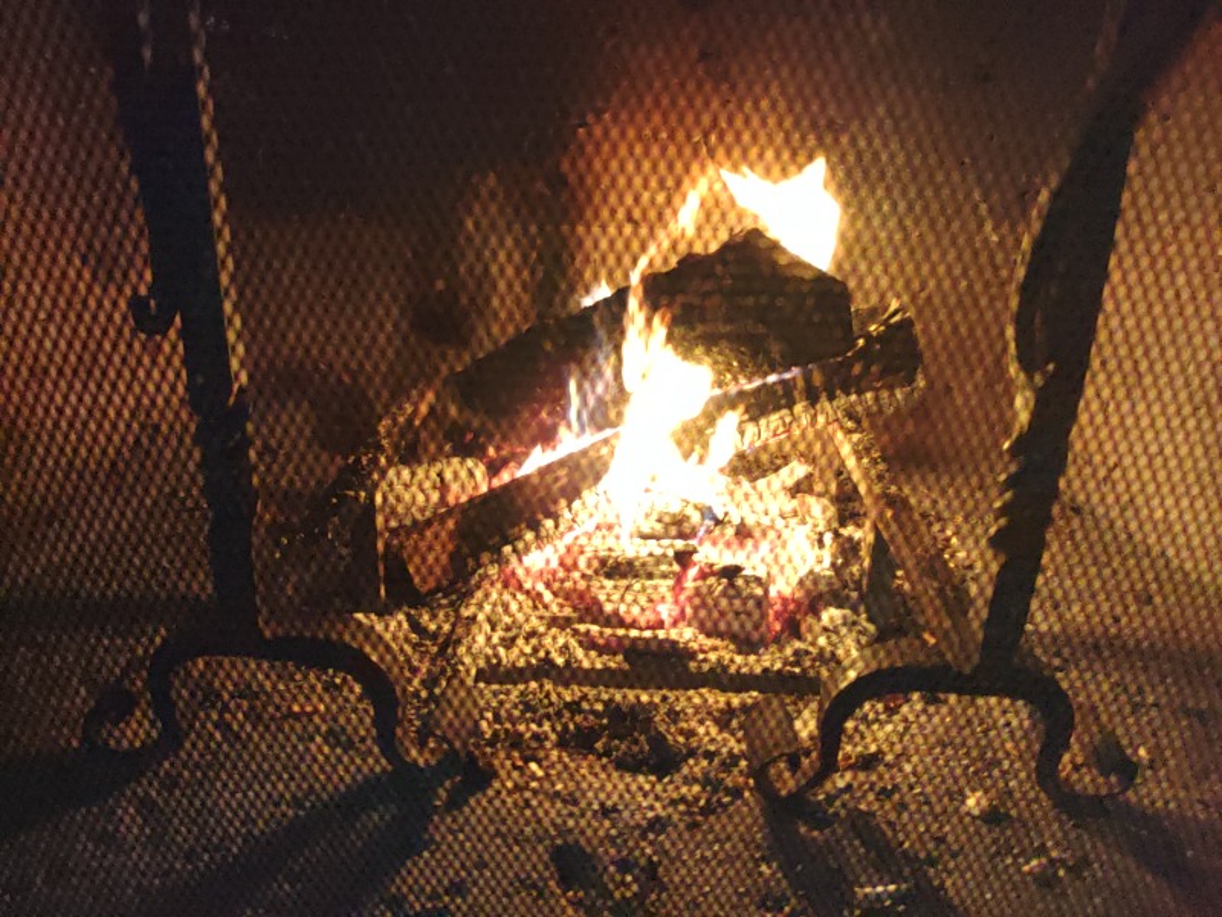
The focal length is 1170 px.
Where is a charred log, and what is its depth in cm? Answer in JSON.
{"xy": [587, 466], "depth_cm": 74.8}
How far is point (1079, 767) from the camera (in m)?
0.696
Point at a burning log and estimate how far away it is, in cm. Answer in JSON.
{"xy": [535, 401], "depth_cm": 87.8}
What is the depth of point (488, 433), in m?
0.877
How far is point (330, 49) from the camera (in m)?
0.830
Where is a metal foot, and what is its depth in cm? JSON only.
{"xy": [937, 676], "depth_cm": 63.7}
